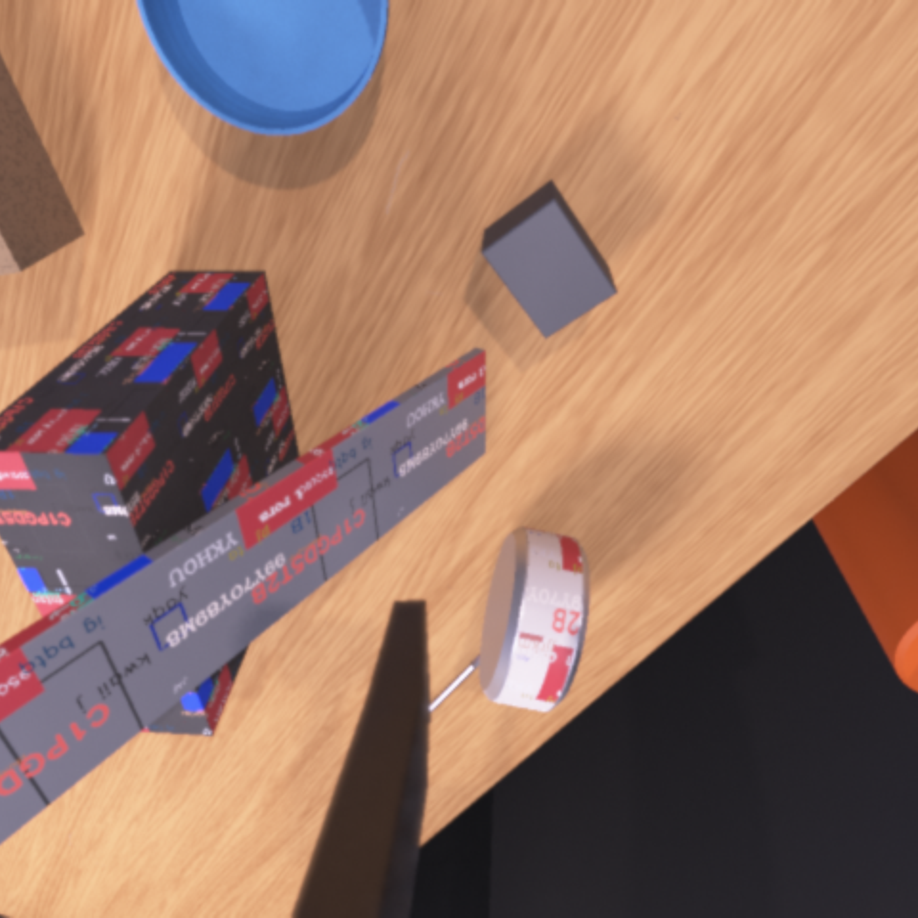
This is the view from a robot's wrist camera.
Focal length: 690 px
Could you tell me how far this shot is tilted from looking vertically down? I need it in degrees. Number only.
35
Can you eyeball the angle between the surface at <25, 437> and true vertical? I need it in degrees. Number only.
0
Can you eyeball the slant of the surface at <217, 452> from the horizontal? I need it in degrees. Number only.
90
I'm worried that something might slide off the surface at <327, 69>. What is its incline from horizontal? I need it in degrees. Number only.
0
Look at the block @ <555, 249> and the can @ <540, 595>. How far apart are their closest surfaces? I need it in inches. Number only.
3.9
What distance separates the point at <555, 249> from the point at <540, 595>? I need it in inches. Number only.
5.7
